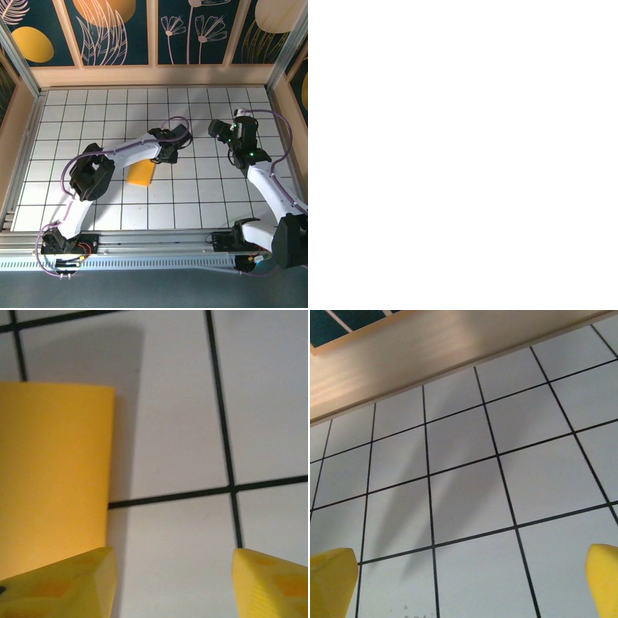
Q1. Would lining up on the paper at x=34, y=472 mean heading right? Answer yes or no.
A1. No

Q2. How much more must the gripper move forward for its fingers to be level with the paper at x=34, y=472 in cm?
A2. Roughly 5.3 centimeters

